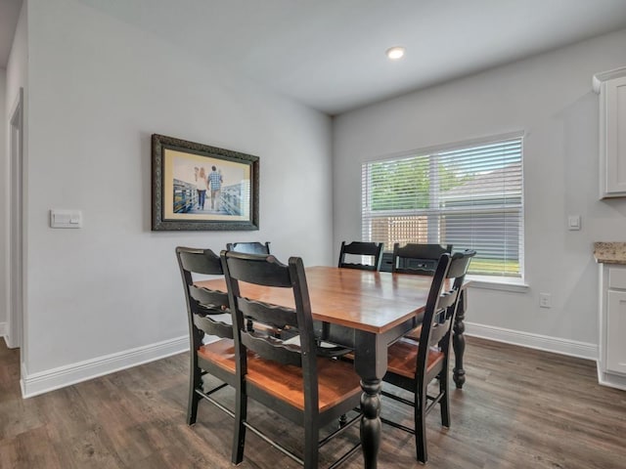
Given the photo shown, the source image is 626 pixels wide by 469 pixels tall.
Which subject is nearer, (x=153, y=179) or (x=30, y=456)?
(x=30, y=456)

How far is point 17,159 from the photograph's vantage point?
8.66ft

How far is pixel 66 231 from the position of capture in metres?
2.22

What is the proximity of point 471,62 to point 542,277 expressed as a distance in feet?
6.69

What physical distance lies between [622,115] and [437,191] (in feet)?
5.07

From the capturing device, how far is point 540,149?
2.88 metres

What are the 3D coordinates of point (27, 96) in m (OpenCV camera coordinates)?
(-1.82, -0.88, 2.09)

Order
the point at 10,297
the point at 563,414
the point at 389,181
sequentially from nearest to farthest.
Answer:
the point at 563,414 → the point at 10,297 → the point at 389,181

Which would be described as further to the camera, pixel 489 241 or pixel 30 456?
pixel 489 241

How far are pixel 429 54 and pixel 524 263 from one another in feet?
6.74

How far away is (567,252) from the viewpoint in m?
2.76

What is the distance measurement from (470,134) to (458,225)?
92 cm

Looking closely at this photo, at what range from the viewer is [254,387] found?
4.52ft

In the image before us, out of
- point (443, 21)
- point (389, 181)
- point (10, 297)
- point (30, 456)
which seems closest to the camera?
point (30, 456)

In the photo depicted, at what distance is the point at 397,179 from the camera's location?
12.7 feet

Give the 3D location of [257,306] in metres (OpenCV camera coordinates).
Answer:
(-0.21, 0.27, 1.25)

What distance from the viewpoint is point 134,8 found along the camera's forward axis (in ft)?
7.63

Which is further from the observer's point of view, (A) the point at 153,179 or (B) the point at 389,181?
(B) the point at 389,181

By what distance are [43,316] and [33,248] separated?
0.45 m

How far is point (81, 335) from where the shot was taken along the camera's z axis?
2305 millimetres

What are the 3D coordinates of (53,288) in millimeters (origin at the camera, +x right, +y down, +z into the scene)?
(-1719, 359, 2174)

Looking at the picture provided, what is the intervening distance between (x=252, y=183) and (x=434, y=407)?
2.51 meters

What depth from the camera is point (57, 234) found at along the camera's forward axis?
2.19m
